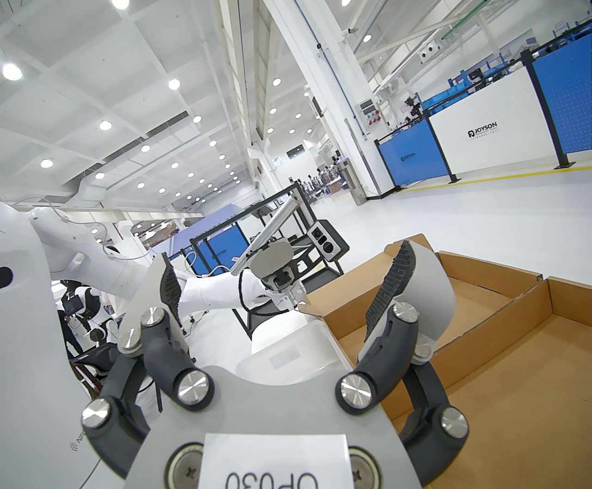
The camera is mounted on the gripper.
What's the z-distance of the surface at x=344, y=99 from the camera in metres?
It's about 3.31 metres away.
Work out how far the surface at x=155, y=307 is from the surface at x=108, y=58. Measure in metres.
I get 4.19 metres.
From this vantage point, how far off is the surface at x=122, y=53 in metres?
Roughly 2.76 metres from the viewpoint.
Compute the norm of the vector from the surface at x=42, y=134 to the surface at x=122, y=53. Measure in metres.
Roughly 1.62 metres.
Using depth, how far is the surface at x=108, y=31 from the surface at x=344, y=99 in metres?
Estimated: 3.14 metres.
